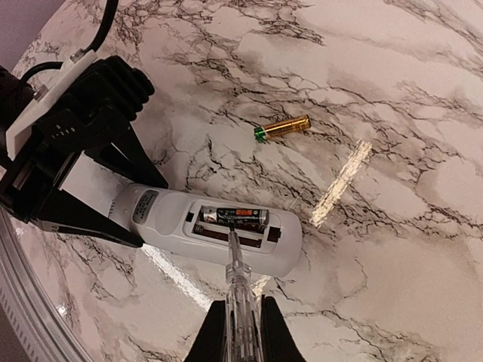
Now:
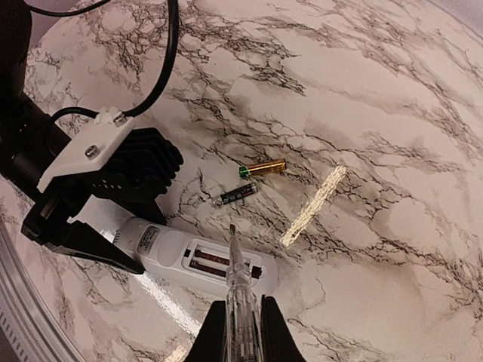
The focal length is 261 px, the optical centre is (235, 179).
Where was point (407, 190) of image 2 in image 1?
[454, 147]
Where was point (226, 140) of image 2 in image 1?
[236, 100]
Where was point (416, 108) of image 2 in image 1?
[450, 55]
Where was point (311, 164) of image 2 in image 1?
[339, 119]
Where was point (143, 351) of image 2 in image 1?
[153, 352]
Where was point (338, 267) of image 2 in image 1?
[381, 244]
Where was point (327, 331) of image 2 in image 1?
[369, 324]
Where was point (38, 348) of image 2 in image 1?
[48, 349]
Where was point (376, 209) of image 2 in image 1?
[421, 170]
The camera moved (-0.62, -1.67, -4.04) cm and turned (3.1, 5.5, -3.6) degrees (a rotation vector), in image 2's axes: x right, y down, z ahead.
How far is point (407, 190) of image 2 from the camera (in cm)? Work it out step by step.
Same point in image 1: (454, 147)
Lens distortion: too large to triangulate
Estimated depth: about 21.3 cm
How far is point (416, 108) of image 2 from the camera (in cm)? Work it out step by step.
Same point in image 1: (450, 55)
Lens distortion: too large to triangulate
Estimated depth: about 23.4 cm
